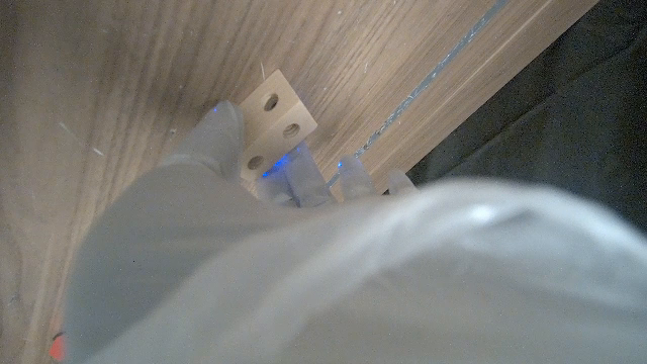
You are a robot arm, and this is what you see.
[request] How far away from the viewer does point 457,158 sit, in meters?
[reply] 0.46
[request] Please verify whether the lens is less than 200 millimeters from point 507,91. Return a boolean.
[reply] False
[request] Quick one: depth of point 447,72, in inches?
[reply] 10
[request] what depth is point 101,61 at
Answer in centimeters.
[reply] 9
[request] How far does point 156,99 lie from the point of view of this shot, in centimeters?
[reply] 11
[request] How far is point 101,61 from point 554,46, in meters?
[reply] 0.60
